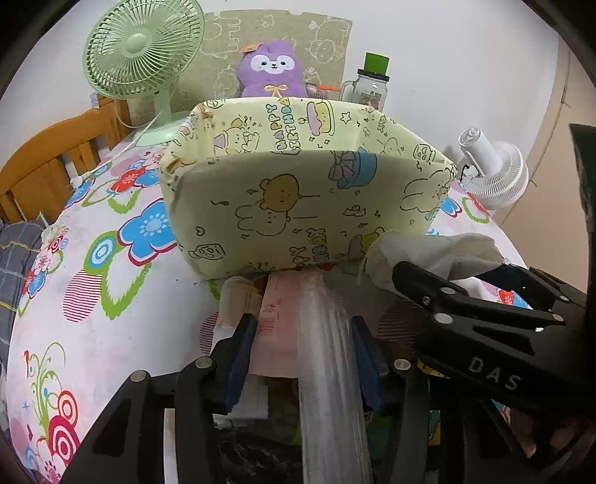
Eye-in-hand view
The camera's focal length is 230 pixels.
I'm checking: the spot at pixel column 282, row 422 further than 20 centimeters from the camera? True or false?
false

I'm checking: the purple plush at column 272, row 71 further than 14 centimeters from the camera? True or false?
true

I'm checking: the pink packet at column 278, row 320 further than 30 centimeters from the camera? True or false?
false

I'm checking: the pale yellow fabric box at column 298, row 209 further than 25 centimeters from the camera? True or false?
false

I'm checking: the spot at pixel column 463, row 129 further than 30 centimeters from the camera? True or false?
true

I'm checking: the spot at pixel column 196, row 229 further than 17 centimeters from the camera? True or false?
false

